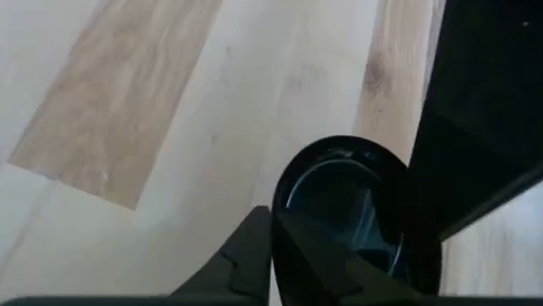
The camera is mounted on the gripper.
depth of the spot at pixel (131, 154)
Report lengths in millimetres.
137 mm
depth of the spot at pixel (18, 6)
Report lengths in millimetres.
130 mm
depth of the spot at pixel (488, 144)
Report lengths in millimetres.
92 mm
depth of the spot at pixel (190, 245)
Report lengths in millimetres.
139 mm
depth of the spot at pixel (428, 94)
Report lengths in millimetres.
100 mm
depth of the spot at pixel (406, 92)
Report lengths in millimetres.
221 mm
